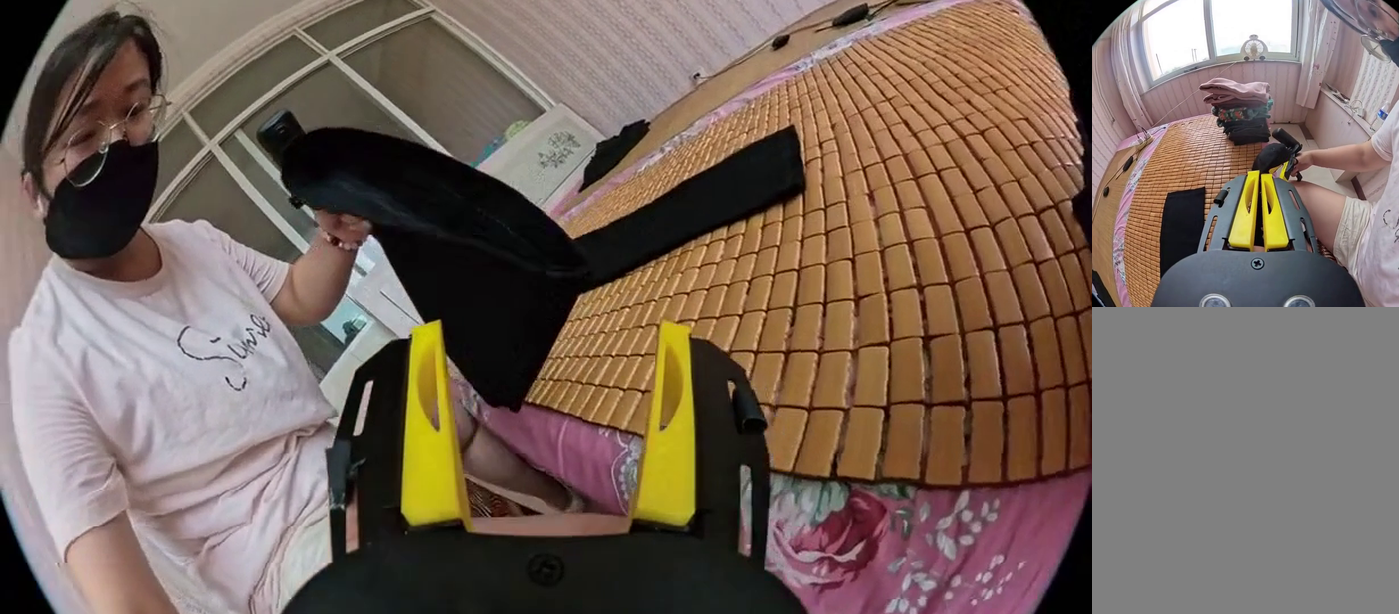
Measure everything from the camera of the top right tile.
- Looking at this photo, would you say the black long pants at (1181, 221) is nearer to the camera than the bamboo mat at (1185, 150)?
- Yep.
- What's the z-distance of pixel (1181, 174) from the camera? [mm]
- Estimated at 564 millimeters.
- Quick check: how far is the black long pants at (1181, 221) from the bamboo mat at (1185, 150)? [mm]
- It's about 425 millimeters.
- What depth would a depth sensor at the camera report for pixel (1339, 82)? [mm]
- Around 720 millimeters.
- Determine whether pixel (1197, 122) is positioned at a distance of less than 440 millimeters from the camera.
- Nope.
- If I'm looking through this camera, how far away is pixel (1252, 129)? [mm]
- Its depth is about 596 millimeters.
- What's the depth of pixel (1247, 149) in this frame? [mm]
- About 597 millimeters from the camera.
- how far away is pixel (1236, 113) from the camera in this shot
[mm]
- Roughly 547 millimeters.
